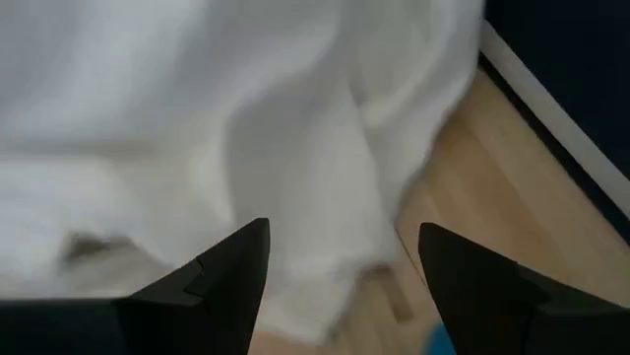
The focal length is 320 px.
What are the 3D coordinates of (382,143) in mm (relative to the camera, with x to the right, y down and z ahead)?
(37, -20, 180)

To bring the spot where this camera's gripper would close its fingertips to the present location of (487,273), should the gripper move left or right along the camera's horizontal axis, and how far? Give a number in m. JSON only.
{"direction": "right", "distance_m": 0.028}

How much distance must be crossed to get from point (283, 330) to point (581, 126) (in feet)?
0.578

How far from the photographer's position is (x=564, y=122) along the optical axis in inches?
6.48

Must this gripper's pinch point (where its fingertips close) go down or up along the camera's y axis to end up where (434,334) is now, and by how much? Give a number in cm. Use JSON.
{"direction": "down", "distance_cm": 5.2}

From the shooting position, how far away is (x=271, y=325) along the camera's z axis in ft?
0.500

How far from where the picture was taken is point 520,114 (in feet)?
0.639

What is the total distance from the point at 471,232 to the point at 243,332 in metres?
0.131

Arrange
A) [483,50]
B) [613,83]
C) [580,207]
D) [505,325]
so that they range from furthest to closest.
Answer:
1. [483,50]
2. [580,207]
3. [613,83]
4. [505,325]

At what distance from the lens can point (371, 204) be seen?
0.165 metres

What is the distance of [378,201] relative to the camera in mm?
165

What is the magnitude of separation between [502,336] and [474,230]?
0.109 meters

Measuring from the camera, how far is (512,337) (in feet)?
0.209

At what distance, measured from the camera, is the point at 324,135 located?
0.576 feet

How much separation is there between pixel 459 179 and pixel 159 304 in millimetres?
170

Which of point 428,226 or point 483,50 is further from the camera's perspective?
point 483,50

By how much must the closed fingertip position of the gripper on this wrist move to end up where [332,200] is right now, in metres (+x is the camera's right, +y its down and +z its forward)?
(-0.002, -0.007, 0.060)

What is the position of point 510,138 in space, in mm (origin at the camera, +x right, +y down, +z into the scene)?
(115, -24, 188)

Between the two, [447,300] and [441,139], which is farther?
[441,139]

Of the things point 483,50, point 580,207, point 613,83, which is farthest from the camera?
point 483,50

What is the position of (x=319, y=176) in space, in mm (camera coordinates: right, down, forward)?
(2, -2, 173)

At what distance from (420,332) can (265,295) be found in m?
0.076

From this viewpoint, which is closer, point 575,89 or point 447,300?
point 447,300

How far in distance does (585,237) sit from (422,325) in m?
0.096

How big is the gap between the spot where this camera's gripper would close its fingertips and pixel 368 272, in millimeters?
61

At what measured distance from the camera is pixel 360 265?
15.9cm

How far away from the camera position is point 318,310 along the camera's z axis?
15.4cm
